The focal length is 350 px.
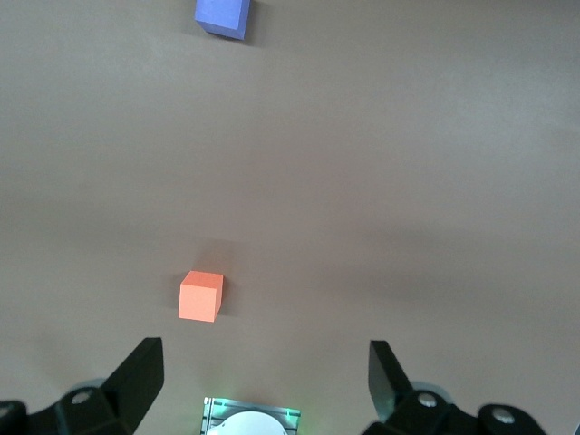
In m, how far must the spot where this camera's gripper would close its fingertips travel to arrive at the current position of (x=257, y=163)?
0.448

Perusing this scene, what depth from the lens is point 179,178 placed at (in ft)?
1.931

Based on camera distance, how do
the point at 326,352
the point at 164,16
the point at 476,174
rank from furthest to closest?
the point at 326,352, the point at 476,174, the point at 164,16

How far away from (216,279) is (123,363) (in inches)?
19.61

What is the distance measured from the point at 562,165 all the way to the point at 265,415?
2.332 ft

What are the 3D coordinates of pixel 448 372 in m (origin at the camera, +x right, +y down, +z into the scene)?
(0.308, 0.303, 0.688)

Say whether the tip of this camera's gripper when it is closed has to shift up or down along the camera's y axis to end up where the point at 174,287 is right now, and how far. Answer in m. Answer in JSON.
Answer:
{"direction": "down", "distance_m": 0.066}

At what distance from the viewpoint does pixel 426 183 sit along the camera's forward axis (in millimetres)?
593

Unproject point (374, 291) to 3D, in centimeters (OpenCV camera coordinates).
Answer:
(15.1, 13.3, 64.3)

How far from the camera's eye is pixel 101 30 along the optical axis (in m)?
0.529

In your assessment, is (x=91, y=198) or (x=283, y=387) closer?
(x=91, y=198)

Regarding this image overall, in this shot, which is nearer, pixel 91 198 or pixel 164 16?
pixel 164 16

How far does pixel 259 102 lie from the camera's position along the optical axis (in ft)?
1.832

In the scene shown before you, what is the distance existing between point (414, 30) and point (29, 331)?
0.860 m

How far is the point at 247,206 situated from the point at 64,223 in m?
0.322

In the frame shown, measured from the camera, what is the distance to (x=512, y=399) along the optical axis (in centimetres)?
70.6

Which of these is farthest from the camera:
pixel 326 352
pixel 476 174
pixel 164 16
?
pixel 326 352

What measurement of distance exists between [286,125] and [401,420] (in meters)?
0.517

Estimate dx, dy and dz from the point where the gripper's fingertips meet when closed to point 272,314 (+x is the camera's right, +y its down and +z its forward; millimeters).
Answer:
(-26, 118, 490)

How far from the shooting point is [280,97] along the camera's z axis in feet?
1.826

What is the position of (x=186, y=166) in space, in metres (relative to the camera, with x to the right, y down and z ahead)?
(-0.176, -0.088, 0.583)

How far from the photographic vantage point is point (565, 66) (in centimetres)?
54.7

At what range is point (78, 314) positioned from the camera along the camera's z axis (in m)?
0.652

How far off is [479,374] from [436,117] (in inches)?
20.07

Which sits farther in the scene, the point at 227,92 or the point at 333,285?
the point at 333,285

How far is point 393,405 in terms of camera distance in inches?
4.50

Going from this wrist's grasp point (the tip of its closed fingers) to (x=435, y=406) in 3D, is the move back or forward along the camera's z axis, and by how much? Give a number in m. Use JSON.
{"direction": "back", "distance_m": 0.063}
